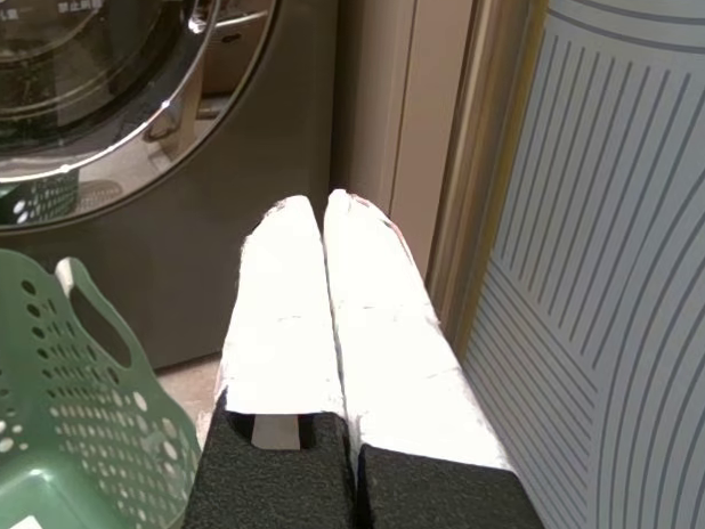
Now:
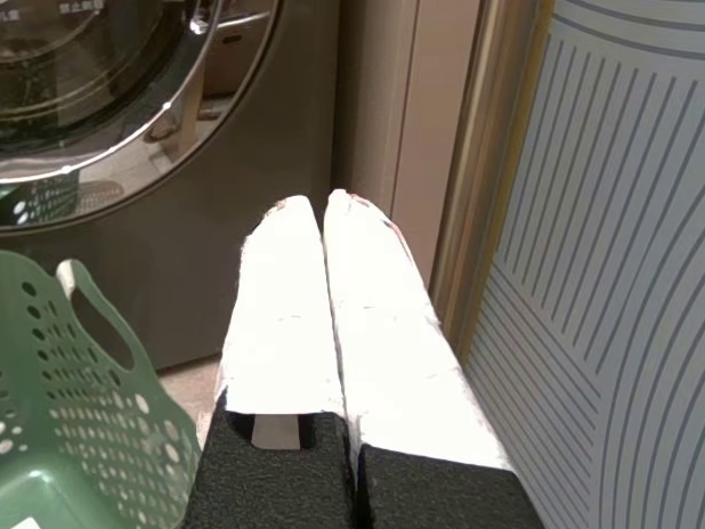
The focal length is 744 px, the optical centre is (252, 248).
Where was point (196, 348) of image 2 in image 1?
[196, 347]
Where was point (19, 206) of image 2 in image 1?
[19, 206]
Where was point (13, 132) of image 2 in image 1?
[12, 132]
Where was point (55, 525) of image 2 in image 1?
[55, 523]
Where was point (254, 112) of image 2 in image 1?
[253, 111]
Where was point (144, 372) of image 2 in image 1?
[142, 370]
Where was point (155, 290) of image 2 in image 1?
[155, 289]
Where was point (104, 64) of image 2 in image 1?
[103, 63]
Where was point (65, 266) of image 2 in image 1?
[64, 264]
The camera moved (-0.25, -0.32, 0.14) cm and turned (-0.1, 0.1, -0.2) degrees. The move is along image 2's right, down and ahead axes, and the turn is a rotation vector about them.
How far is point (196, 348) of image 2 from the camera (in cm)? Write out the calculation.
In image 1: (196, 347)
Lens distortion: small
With the camera's turn undone = (196, 347) rotated by (0.1, -0.1, 0.2) degrees = (194, 345)
Disparity in y = 345 − 348 = -3 px, too small to triangulate
Depth by eye ≈ 97.6 cm
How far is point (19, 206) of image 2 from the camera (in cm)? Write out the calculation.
In image 1: (19, 206)
Lens distortion: small
With the camera's turn undone = (19, 206) rotated by (0.1, -0.1, 0.2) degrees = (18, 204)
Disparity in y = 204 − 206 = -2 px, too small to triangulate
Depth by eye ≈ 74.2 cm
